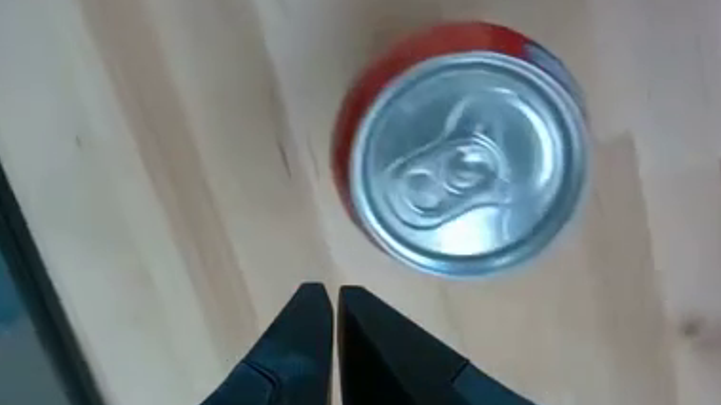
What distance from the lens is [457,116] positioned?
14.7 cm

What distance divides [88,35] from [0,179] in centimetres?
8.5

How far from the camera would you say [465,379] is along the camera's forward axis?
0.072 metres

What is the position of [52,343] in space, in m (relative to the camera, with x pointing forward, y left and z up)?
(0.306, 0.162, -0.074)

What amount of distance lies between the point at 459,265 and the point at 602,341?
0.559 feet

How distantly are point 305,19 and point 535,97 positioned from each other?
0.140 metres

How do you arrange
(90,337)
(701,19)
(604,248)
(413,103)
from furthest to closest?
1. (90,337)
2. (604,248)
3. (701,19)
4. (413,103)

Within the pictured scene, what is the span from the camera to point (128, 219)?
286 mm

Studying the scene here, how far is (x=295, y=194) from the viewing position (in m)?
0.280

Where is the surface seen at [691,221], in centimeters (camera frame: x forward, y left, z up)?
(27.8, -13.9, -0.8)

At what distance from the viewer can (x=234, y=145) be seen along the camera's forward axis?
0.900ft

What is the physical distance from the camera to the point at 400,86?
145mm

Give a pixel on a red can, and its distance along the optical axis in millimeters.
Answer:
[465, 160], 149 millimeters

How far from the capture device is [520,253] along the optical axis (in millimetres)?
156

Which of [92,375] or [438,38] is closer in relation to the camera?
[438,38]

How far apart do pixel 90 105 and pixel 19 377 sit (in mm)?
156

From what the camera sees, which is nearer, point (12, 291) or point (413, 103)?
point (413, 103)

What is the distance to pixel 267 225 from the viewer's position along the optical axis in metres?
0.285
